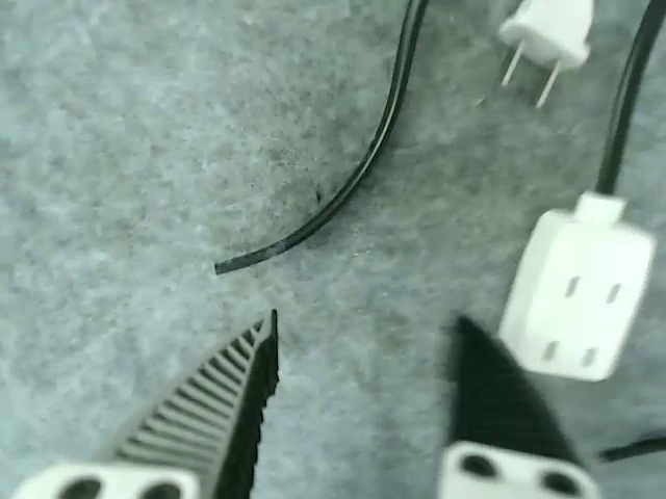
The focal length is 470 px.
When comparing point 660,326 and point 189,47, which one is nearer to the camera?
point 189,47

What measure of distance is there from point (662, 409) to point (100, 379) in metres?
0.200

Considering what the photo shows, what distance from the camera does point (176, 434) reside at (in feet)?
0.274

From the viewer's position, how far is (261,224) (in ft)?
0.494

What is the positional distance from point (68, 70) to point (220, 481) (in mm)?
124

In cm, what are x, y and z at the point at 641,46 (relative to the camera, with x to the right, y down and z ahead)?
(9.4, -6.2, 14.1)

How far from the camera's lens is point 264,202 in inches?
5.86

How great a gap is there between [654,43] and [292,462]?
181 millimetres

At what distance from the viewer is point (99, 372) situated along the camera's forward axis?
6.33 inches

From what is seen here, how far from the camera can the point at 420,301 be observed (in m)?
0.158

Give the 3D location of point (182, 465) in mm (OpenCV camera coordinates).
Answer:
(-24, 35, 77)

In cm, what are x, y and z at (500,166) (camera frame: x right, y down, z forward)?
(5.3, -2.6, 14.9)

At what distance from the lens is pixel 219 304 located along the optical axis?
0.156m

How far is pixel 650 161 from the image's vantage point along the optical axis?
0.150 metres

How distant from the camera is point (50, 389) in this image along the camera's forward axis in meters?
0.162

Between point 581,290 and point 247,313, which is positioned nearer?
point 581,290

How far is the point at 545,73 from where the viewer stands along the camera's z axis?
5.62 inches

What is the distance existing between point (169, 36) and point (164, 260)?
0.067m

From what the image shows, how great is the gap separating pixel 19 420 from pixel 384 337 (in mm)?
131

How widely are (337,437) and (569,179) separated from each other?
0.118 meters

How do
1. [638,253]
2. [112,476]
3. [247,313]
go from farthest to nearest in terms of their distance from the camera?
[247,313], [638,253], [112,476]

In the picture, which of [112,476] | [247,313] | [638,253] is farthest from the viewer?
[247,313]

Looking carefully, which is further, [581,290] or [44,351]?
[44,351]
